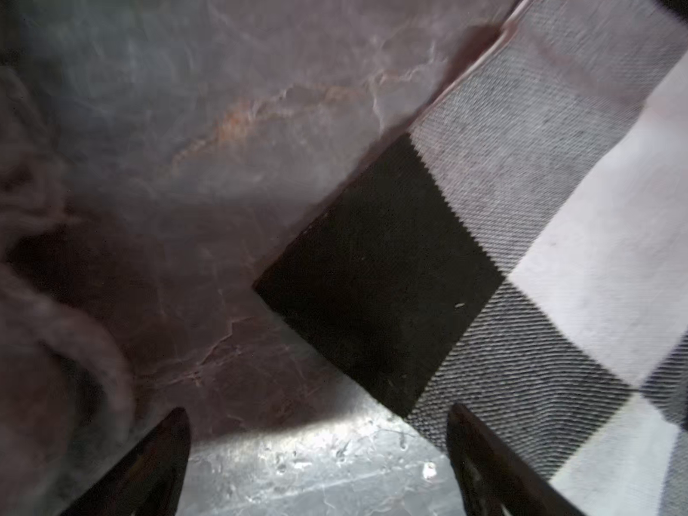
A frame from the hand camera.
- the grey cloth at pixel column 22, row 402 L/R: Left
